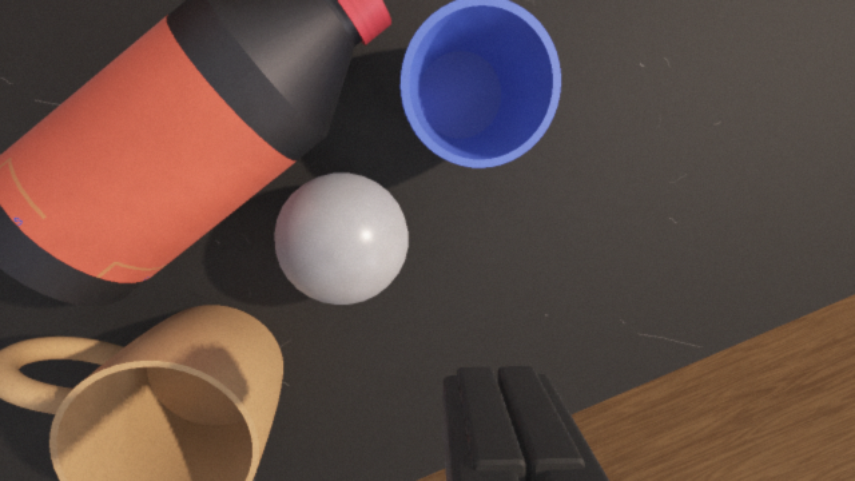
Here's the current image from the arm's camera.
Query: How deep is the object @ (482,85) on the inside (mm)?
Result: roughly 46 mm
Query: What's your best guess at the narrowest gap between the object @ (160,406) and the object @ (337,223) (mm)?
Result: roughly 36 mm
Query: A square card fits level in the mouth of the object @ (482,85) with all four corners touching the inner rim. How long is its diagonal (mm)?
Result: roughly 55 mm
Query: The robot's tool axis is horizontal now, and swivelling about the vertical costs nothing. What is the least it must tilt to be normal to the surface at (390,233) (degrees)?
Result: roughly 40 degrees
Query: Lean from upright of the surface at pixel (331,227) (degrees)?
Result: roughly 67 degrees
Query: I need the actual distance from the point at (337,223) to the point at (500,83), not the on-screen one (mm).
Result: roughly 106 mm
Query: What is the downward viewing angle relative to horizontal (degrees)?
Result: roughly 76 degrees
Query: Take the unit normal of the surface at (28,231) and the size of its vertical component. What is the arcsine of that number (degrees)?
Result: roughly 89 degrees
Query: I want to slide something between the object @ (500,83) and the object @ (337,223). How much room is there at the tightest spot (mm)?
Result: roughly 26 mm
